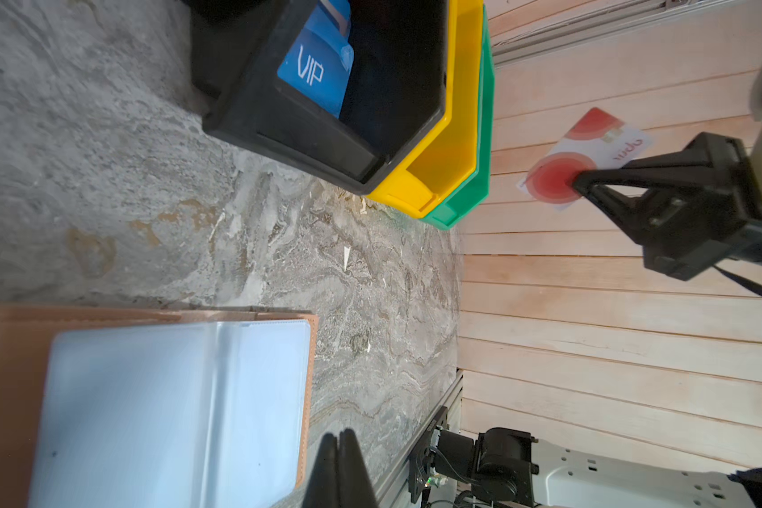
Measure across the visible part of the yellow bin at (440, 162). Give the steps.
Actual size ~ 15.8 cm
Edges: (408, 214), (481, 38)
Size in the image = sqrt((481 - 408)**2 + (214 - 38)**2) = 191 px
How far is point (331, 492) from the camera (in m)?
0.07
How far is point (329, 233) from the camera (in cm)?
22.3
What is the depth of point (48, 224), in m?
0.09
